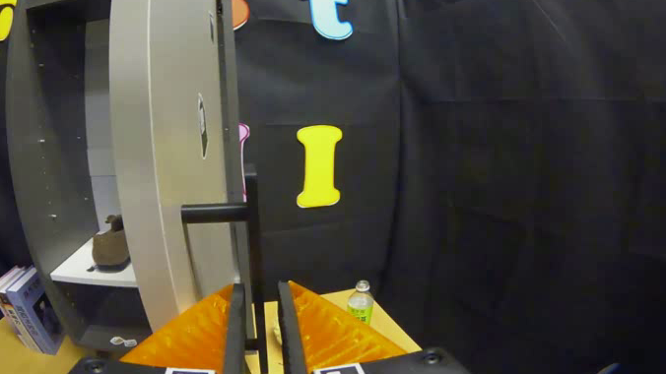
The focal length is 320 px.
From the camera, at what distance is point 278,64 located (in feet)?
3.15

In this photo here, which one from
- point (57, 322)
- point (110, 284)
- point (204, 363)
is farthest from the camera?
point (57, 322)

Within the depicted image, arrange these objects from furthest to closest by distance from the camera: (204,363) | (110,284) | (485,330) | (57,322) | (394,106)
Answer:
(394,106)
(485,330)
(57,322)
(110,284)
(204,363)

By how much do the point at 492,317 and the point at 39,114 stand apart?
132.5cm

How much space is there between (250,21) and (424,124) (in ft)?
2.35

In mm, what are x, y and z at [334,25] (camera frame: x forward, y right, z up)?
(985, 32, 631)

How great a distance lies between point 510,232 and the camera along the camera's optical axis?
83.7 cm

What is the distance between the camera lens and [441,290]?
1.09 m

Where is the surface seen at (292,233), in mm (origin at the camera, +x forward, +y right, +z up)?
(1121, -138, -190)

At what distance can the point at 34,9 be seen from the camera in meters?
0.29

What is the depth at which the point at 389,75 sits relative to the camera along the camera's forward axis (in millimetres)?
1103

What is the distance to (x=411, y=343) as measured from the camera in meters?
0.74

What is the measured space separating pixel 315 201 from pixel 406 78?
61.4cm

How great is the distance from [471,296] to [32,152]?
49.36 inches

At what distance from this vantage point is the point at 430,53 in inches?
39.52

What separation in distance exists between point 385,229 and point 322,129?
0.51 m

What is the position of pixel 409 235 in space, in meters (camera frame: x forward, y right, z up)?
(1.216, 0.299, -0.217)

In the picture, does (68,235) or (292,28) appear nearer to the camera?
(68,235)

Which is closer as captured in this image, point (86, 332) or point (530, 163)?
point (86, 332)

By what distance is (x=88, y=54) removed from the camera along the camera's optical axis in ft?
1.78

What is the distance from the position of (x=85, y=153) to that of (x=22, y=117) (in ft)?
0.82

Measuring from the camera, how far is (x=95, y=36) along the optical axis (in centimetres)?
53.8

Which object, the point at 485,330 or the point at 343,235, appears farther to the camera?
the point at 343,235
